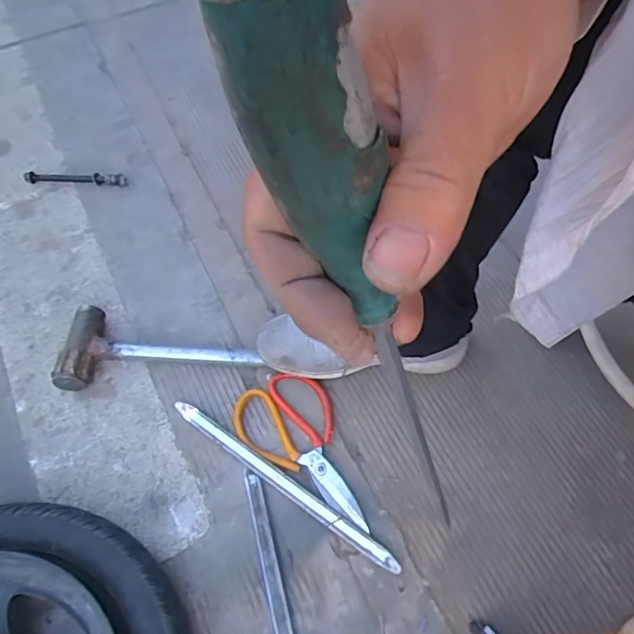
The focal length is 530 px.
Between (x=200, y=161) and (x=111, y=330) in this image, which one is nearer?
(x=111, y=330)

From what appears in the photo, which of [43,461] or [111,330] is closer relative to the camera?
[43,461]

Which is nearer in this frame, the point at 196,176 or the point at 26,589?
the point at 26,589

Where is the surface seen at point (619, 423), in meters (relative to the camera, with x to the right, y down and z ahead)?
(0.351, 0.124, 0.613)

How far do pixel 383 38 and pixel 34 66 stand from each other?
1000 millimetres

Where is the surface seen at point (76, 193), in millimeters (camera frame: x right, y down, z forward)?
(-353, -181, 777)

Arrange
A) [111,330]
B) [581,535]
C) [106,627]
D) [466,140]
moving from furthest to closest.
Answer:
[111,330], [581,535], [106,627], [466,140]

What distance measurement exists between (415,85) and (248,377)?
53.0 centimetres

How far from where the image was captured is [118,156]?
2.699 ft

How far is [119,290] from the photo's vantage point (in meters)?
0.696

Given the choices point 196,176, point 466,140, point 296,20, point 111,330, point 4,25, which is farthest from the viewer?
point 4,25

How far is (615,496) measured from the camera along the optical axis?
570 mm

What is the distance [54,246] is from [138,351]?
225 mm

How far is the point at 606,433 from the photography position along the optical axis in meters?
0.611

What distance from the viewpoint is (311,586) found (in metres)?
0.527

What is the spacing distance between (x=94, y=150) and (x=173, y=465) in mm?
513

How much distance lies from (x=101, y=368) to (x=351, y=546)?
0.352 metres

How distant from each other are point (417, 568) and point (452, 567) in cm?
3.5

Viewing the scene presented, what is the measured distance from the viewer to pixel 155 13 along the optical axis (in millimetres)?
1010

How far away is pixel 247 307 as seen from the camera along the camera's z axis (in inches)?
26.86

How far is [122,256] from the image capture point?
2.374 feet

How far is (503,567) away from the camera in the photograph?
540 millimetres

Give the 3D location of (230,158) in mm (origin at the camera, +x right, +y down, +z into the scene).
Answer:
(-134, -245, 822)
